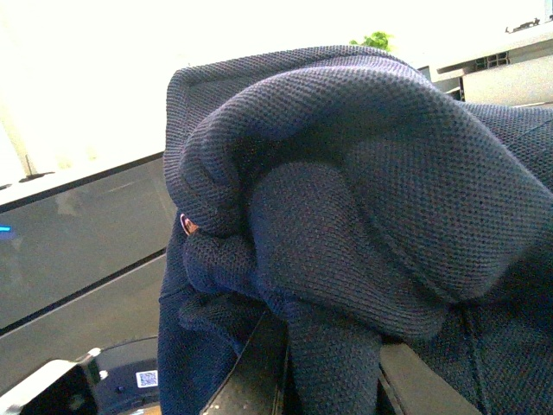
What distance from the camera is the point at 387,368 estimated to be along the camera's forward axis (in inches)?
2.42

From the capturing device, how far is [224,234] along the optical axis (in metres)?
0.077

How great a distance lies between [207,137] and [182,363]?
0.082 metres

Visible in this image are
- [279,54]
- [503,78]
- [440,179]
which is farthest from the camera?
[503,78]

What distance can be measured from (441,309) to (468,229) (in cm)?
1.8

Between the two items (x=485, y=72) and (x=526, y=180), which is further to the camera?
(x=485, y=72)

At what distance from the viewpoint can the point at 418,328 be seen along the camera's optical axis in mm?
66

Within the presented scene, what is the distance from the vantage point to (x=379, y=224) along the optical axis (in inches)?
2.57

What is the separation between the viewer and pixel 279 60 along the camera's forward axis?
3.16 inches

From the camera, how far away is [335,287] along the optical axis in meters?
0.062

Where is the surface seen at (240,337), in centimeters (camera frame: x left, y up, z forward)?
(0.9, -3.2, 8.7)

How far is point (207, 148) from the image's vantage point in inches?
2.53

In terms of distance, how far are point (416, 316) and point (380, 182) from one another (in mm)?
27

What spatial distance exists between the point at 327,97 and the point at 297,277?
0.033m

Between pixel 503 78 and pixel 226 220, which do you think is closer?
pixel 226 220

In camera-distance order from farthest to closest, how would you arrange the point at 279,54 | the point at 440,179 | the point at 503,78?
1. the point at 503,78
2. the point at 279,54
3. the point at 440,179

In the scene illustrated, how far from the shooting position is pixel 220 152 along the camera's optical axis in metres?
0.065

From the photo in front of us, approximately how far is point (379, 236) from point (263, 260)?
2.3 centimetres

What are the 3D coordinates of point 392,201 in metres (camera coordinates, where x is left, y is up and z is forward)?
(-0.021, 0.002, 0.063)

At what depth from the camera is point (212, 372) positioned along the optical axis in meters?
0.108

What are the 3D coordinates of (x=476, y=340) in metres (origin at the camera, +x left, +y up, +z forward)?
(-0.049, -0.032, 0.084)

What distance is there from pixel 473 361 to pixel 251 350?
0.187 ft

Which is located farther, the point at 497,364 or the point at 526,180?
the point at 497,364
